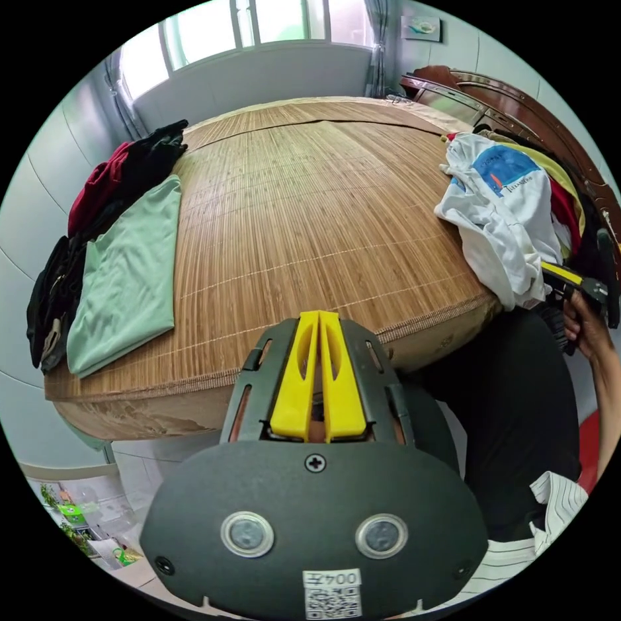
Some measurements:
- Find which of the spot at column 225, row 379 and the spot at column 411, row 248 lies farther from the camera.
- The spot at column 411, row 248
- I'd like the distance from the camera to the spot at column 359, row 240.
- 26.2 centimetres
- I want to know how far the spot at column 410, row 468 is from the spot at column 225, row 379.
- 20.0 centimetres
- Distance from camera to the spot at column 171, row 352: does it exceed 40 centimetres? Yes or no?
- No
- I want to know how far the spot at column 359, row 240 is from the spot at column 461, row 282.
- 17.2 centimetres
